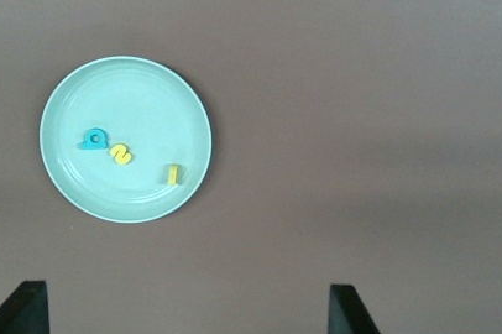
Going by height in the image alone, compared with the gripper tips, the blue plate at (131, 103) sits higher.
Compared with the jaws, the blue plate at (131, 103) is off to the left.
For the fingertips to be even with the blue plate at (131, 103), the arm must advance 16.0 in.
